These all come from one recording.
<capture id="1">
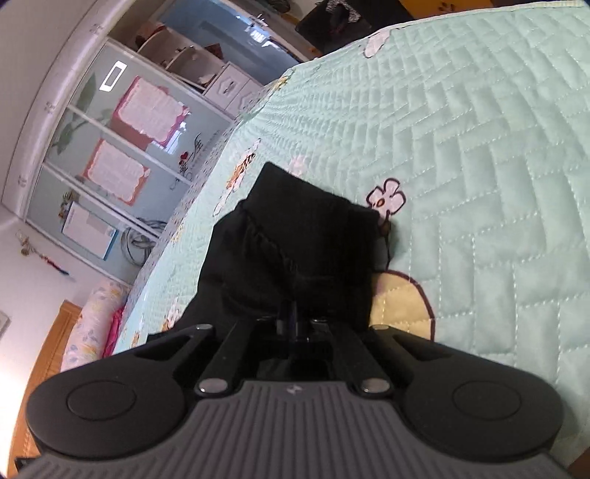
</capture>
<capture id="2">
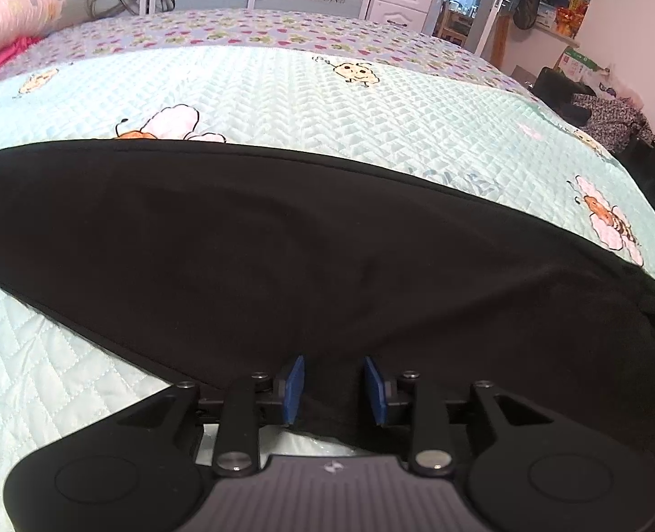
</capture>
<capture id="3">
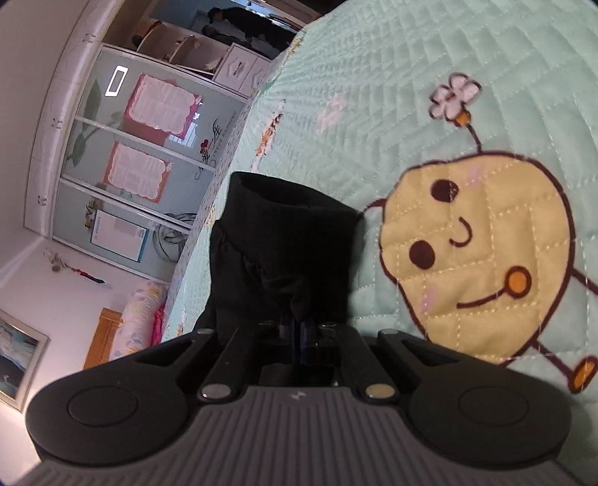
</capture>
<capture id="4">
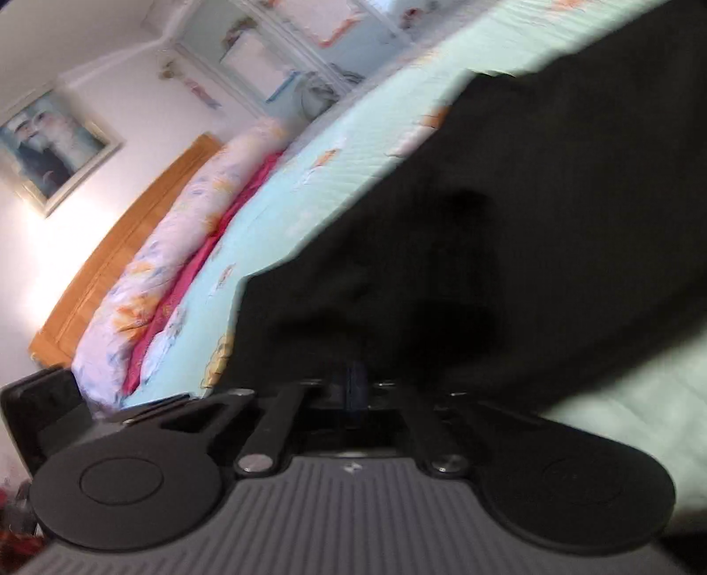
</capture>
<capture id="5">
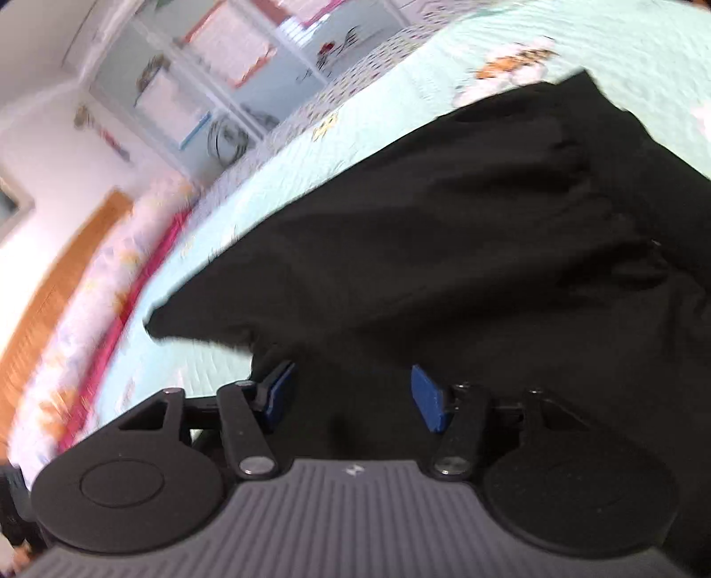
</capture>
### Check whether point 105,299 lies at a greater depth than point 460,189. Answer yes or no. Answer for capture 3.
Yes.

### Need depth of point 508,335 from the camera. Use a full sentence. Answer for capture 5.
From where the picture was taken, point 508,335 is about 5.2 inches away.

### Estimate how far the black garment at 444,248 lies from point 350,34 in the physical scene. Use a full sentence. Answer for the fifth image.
Between point 350,34 and the black garment at 444,248, the distance is 86.0 inches.

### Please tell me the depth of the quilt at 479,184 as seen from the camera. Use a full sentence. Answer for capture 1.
The camera is separated from the quilt at 479,184 by 3.9 inches.

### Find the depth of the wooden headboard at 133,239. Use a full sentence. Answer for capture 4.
The distance from the camera to the wooden headboard at 133,239 comes out to 57.0 inches.

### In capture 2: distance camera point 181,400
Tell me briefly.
Point 181,400 has a depth from the camera of 3.1 inches.

